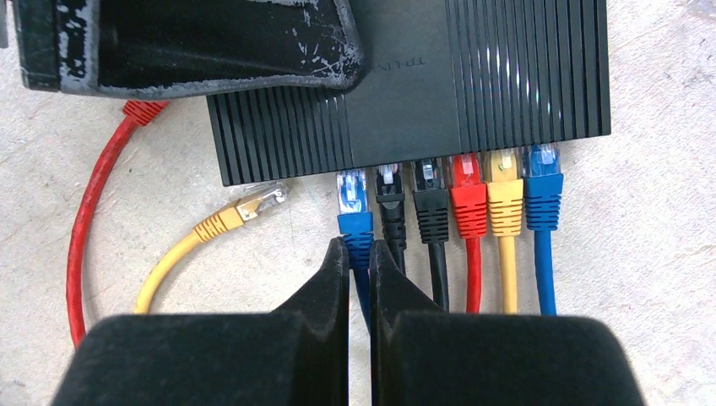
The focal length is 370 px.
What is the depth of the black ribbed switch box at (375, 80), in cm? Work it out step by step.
Physical span ≈ 13.6 cm
Opposite edges: (209, 103), (607, 50)
Apparent span = √((607 - 209)² + (103 - 50)²) = 402 px
Distance = focal length × physical span / apparent span = 370 × 13.6 / 402 = 12.5 cm
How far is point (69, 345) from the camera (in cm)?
18.8
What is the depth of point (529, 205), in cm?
13.8
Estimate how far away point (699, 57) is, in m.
0.141
